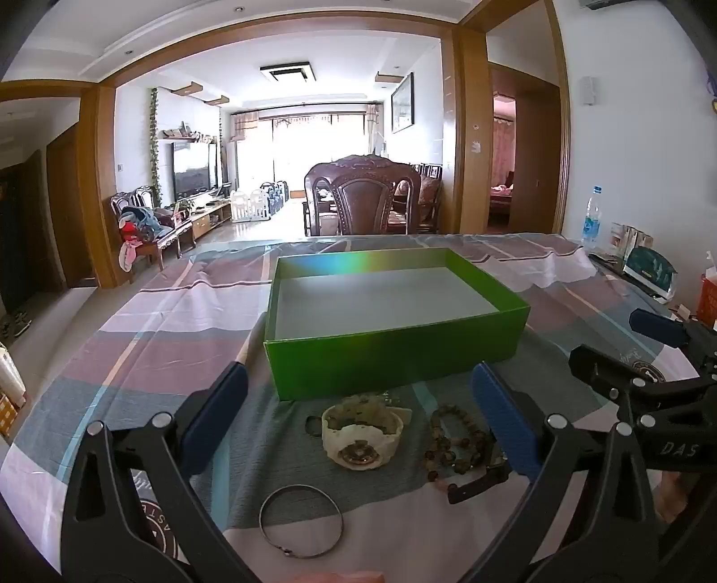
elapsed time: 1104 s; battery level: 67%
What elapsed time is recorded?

1104 s

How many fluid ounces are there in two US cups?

Two US cups contain 16 US fluid ounces.

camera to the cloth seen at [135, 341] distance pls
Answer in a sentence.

The camera is 30.2 centimetres from the cloth seen at [135, 341].

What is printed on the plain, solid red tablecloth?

The tablecloth isn't plain red; it has a plaid-like pattern in grey, pink and other muted colours.

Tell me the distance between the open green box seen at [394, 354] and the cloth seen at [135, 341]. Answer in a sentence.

I'd say 36.9 centimetres.

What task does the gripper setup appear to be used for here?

It looks like small accessories such as bracelets are being sorted or put into an open box on the table.

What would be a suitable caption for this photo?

Gripper jaws reach over a table with bracelets and an open green box, with a bright living room behind.

